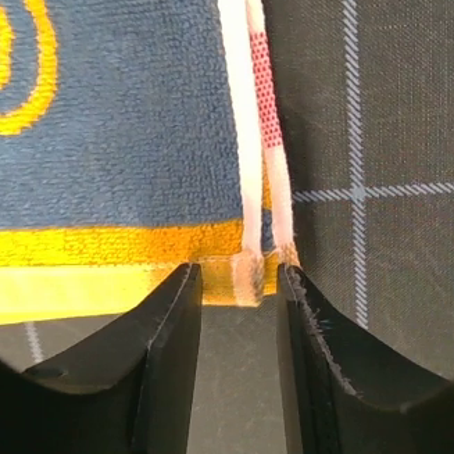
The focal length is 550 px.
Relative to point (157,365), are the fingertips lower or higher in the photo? higher
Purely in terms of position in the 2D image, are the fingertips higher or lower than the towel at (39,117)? lower
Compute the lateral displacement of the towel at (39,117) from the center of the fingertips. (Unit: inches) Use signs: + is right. -2.1
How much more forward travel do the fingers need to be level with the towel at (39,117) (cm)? 3.0
